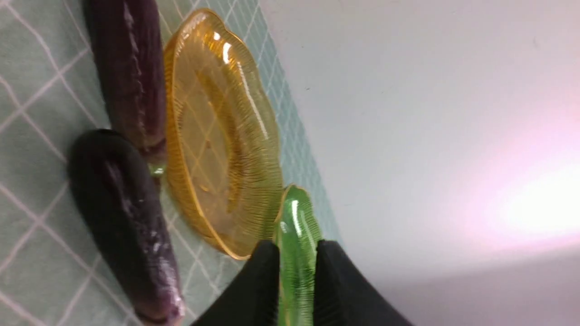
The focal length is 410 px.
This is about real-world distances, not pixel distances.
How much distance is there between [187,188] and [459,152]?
73.9cm

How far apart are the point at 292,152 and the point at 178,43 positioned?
423mm

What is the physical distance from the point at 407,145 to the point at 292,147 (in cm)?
28.4

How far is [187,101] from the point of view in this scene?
1.302 ft

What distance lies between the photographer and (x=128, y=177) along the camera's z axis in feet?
0.80

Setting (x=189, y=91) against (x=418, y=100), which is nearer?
(x=189, y=91)

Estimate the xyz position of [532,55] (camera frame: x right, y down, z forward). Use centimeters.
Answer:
(43.5, -20.6, 74.5)

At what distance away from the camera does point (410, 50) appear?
763 millimetres

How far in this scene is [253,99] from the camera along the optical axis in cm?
49.5

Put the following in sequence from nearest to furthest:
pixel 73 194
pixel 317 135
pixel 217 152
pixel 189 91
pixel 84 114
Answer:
pixel 73 194
pixel 84 114
pixel 189 91
pixel 217 152
pixel 317 135

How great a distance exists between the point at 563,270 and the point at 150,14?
123.4cm

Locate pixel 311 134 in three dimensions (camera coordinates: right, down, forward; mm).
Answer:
(43, -76, 905)

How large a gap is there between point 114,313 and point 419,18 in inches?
26.56

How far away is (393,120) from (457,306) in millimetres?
732

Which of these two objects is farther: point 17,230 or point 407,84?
point 407,84

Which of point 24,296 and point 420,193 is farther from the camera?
point 420,193

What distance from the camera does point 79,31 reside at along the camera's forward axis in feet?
0.90

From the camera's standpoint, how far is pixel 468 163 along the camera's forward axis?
913 millimetres

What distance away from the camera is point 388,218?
105.0cm

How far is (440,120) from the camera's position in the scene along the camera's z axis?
33.50 inches

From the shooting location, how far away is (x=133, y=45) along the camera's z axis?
0.27 m

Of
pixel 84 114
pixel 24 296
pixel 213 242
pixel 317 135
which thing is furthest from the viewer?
pixel 317 135

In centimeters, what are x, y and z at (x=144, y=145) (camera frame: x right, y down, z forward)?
(-10.0, -1.6, 27.7)
